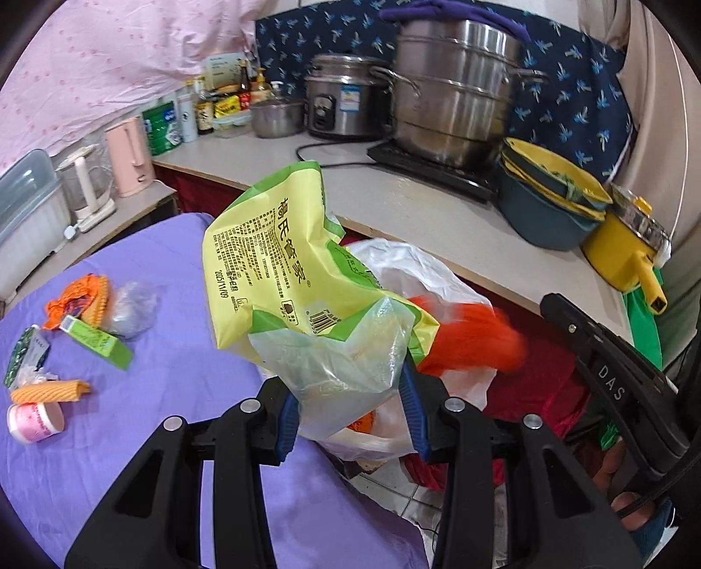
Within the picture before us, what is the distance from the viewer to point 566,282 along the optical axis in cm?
33.5

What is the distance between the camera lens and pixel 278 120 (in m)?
0.673

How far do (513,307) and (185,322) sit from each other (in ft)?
1.447

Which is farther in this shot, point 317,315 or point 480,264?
point 480,264

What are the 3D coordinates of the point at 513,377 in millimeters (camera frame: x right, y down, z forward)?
(366, 212, 505)

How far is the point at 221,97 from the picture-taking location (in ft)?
2.524

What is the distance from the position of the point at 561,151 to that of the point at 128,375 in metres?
0.988

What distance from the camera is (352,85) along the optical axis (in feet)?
1.818

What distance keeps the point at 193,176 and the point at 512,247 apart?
2.748ft

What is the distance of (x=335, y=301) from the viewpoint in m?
0.102

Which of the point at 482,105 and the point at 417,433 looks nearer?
the point at 417,433

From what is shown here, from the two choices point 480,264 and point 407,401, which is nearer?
point 407,401

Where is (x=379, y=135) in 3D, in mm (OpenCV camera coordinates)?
(82, -435, 703)

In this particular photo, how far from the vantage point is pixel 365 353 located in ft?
0.312

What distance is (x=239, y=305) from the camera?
94 millimetres

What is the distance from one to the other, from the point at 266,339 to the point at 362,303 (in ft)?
0.126

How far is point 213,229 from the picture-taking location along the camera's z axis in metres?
0.104

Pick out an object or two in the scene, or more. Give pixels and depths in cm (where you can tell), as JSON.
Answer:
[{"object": "pink tub", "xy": [35, 423]}, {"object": "clear plastic bag", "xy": [338, 363]}, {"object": "green box", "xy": [99, 342]}, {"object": "yellow-green food wrapper", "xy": [267, 266], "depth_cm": 10.0}, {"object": "purple-covered table", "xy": [175, 359], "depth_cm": 25.5}]
